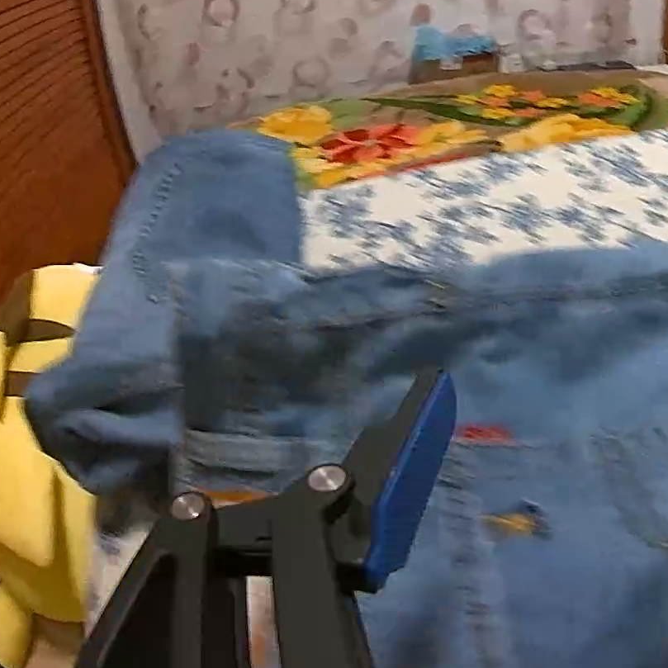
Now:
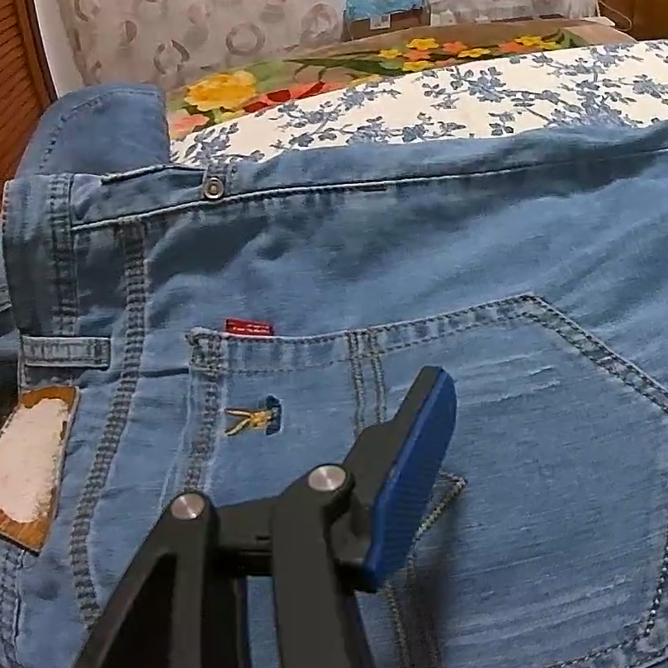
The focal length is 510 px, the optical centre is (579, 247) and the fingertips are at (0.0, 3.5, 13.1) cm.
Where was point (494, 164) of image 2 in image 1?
out of view
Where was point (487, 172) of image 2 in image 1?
out of view
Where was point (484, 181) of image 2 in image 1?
out of view
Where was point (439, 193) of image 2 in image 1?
[643, 300]
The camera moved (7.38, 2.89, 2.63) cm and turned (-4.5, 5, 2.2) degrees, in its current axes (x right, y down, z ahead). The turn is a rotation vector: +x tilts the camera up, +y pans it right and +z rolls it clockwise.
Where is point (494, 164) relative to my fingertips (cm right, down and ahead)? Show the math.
Match in image 1: out of view, so can't triangulate
Depth by eye ≈ 23.0 cm
Right of the camera = (x - centre x) × depth / focal length = (494 - 579) × 23.0 / 510 = -3.8 cm
Down from the camera = (y - centre y) × depth / focal length = (164 - 247) × 23.0 / 510 = -3.7 cm
From the fingertips = (right, down, depth) - fingertips = (-3.8, -3.7, 23.0) - (0.0, 3.5, 13.1) = (-3.8, -7.2, 9.9) cm
Between the fingers? no
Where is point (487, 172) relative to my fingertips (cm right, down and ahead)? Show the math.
Match in image 1: out of view, so can't triangulate
Depth by eye ≈ 22.8 cm
Right of the camera = (x - centre x) × depth / focal length = (487 - 579) × 22.8 / 510 = -4.1 cm
Down from the camera = (y - centre y) × depth / focal length = (172 - 247) × 22.8 / 510 = -3.4 cm
From the fingertips = (right, down, depth) - fingertips = (-4.1, -3.4, 22.8) - (0.0, 3.5, 13.1) = (-4.1, -6.9, 9.7) cm
Between the fingers? no
